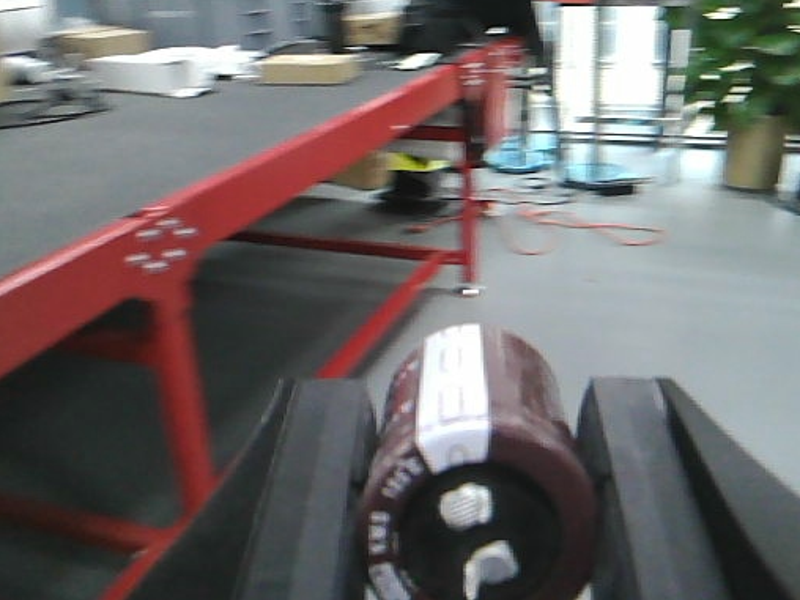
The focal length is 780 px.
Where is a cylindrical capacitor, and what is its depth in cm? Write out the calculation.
Location: (476, 476)
Edges: (367, 474), (589, 474)
Apparent size = 589 − 367 = 222 px
Real size ≈ 2.8 cm
Distance = focal length × real size / apparent size = 780 × 2.8 / 222 = 9.8 cm
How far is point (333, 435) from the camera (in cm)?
10.2
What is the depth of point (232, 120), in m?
1.499
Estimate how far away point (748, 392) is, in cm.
202.5
